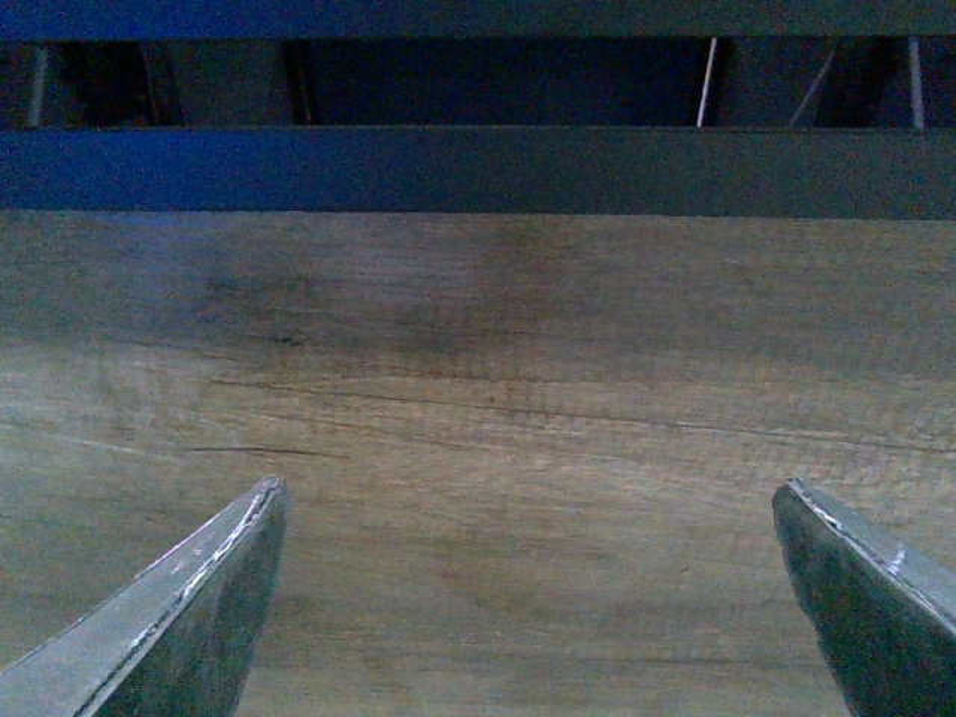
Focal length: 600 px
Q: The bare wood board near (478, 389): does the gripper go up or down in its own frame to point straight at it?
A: In the gripper frame, the vertical direction toward the bare wood board near (478, 389) is down.
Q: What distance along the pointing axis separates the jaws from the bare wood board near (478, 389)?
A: The approach depth from the fingertips to the bare wood board near (478, 389) is about 11.0 centimeters.
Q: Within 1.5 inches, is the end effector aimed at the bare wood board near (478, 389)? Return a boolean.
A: false
